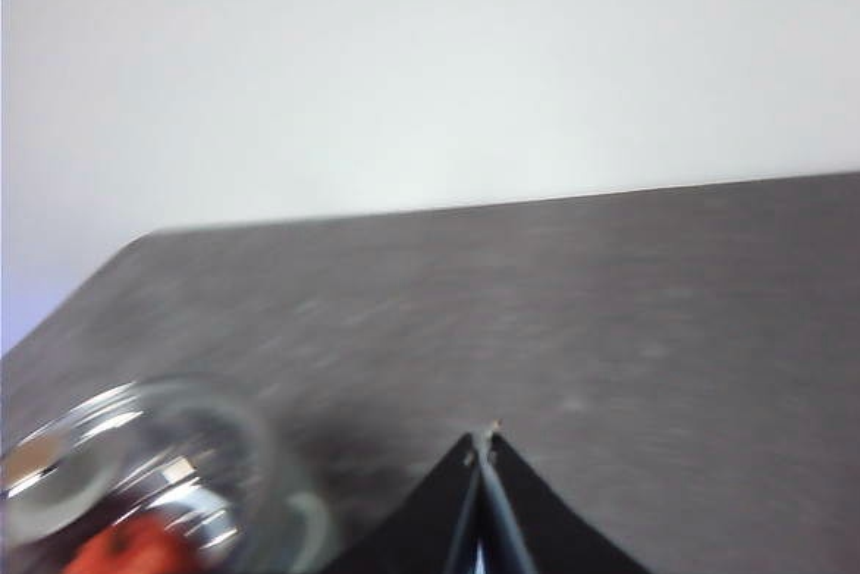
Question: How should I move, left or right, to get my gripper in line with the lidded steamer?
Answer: left

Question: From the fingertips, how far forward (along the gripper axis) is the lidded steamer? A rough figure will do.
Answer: approximately 307 mm

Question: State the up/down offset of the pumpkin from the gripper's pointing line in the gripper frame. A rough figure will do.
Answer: down: 212 mm

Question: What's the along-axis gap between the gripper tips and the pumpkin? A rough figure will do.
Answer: approximately 219 mm

